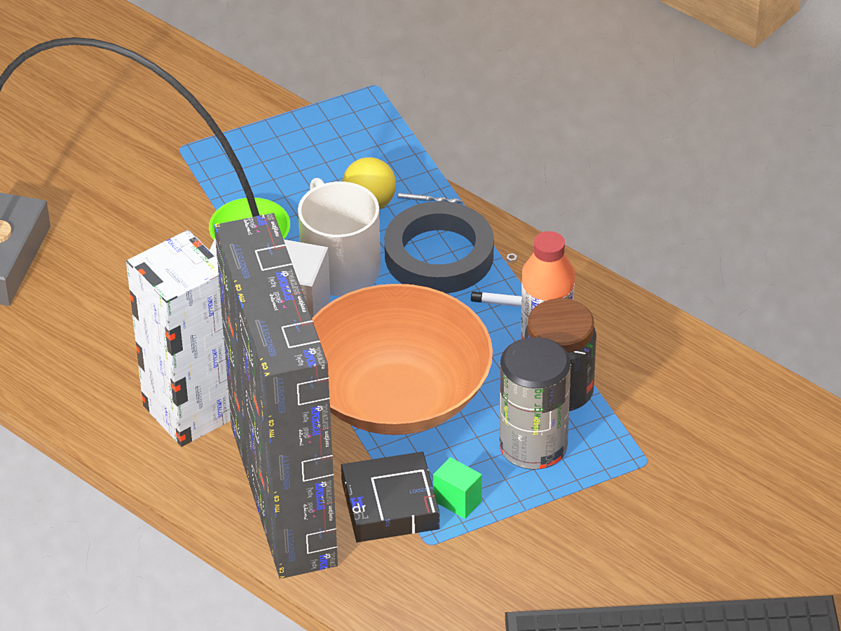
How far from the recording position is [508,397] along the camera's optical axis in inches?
105.43

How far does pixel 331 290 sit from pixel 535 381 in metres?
0.331

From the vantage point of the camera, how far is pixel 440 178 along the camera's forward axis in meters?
3.030

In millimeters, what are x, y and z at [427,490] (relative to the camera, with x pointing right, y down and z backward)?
(7, 165, -2685)

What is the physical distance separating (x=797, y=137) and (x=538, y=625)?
1.735 m

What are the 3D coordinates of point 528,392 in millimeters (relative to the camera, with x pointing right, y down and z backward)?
(100, 71, -2656)

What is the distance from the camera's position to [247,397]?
2602mm

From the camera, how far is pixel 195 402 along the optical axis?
2735 millimetres

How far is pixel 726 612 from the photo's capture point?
2.591 metres

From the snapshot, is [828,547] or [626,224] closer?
[828,547]

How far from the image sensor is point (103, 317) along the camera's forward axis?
2890 mm

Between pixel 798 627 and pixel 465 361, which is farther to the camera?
pixel 465 361

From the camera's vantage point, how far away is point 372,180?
295.4cm

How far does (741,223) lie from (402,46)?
62.3 centimetres

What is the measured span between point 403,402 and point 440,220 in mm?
251

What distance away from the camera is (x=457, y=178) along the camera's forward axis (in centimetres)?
411.6

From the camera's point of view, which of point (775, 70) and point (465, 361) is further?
point (775, 70)

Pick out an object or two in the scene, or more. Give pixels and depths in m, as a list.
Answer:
- can [534, 402]: 2.665 m
